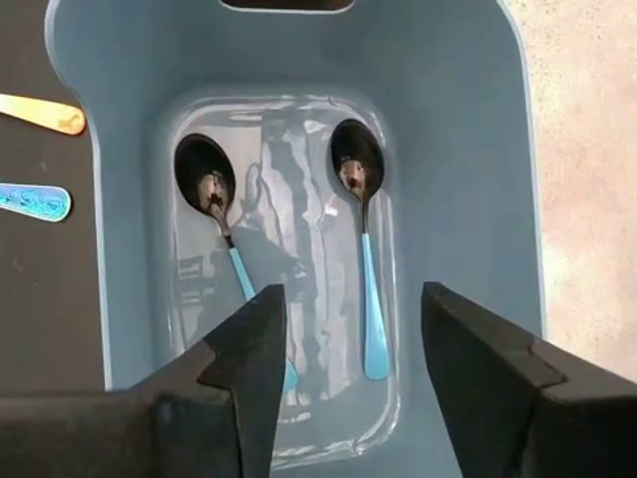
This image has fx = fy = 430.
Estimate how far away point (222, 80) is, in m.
0.256
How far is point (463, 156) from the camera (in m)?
0.216
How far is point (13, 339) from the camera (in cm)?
25.3
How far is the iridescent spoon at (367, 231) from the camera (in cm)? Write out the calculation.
Physical span ≈ 16.6 cm
Endpoints: (351, 120), (389, 372)
Span in the image = √((389 - 351)² + (372 - 120)²) = 255 px
Distance from the camera = focal length · physical span / span in the image = 430 · 16.6 / 255 = 28.0 cm
